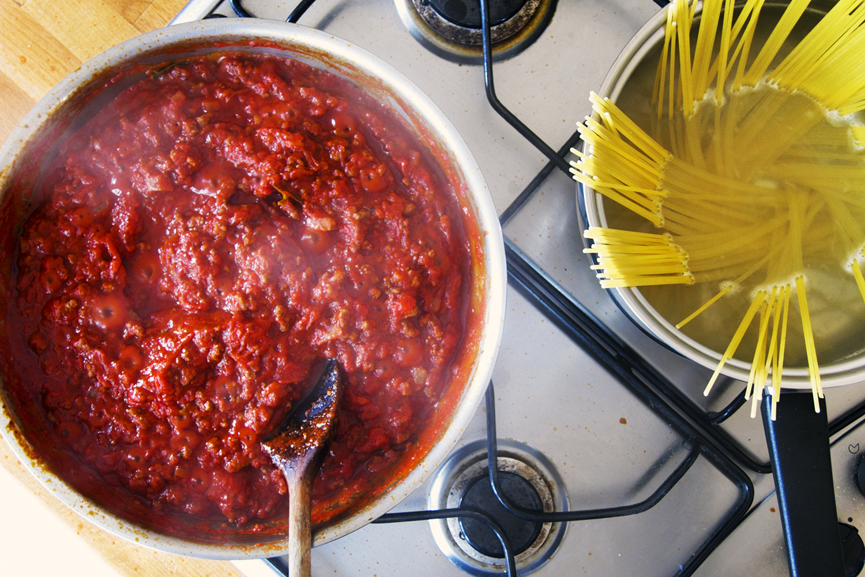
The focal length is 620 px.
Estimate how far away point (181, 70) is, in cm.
36.2
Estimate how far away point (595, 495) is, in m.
0.402
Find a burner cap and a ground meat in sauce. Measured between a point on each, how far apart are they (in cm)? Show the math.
Burner cap: at (501, 514), depth ≈ 39.4 cm
Ground meat in sauce: at (237, 283), depth ≈ 35.0 cm
Gap across the image ≈ 21.2 cm
Depth gap = 39.4 - 35.0 = 4.4 cm
Total distance = sqrt(gap across the image^2 + depth gap^2) = sqrt(21.2^2 + 4.4^2) = 21.7 cm
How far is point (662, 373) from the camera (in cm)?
39.9
